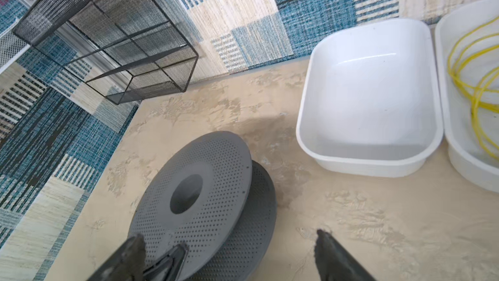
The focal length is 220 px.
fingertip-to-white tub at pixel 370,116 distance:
34.8 centimeters.
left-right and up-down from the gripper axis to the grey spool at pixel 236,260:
1.0 centimeters right and 15.7 centimeters down.
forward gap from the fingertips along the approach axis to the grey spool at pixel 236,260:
9.7 centimeters.
